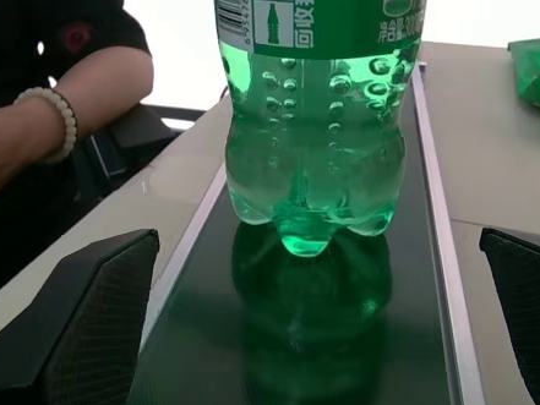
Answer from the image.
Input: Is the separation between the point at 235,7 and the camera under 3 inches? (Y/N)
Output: N
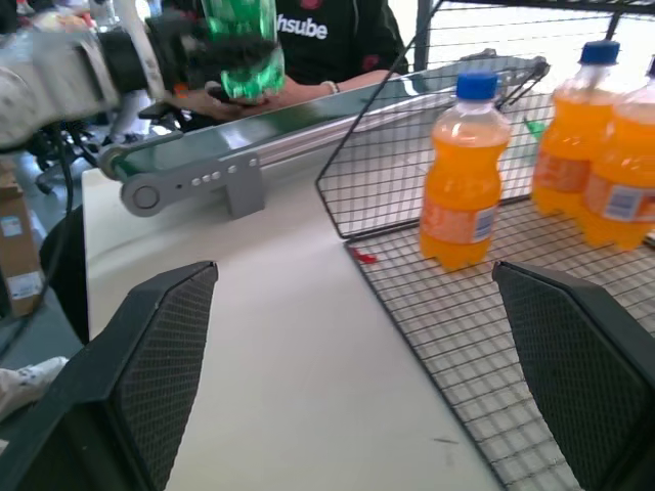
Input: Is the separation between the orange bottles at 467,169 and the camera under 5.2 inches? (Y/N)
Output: N
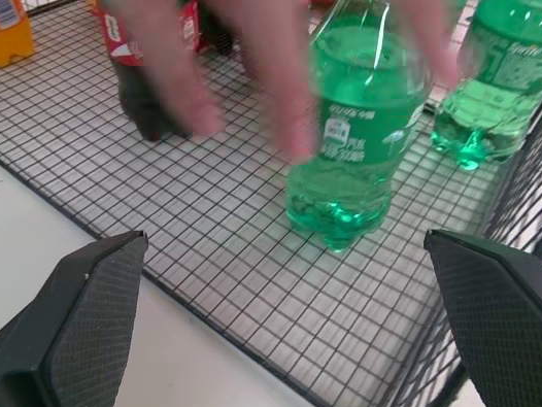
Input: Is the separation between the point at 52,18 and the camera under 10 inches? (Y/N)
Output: N
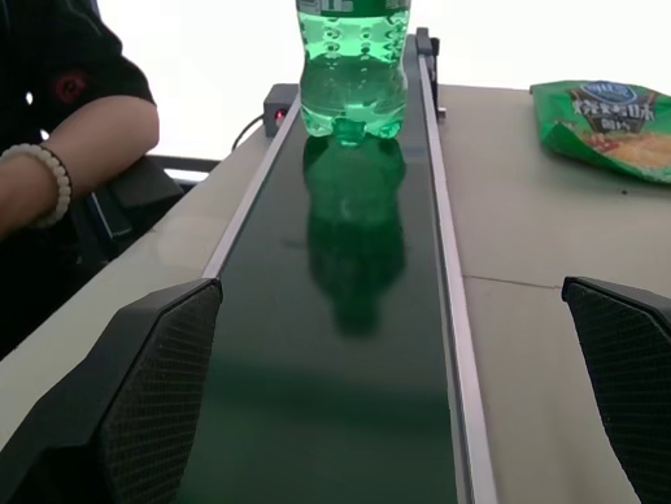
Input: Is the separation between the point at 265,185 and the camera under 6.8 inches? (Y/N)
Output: N
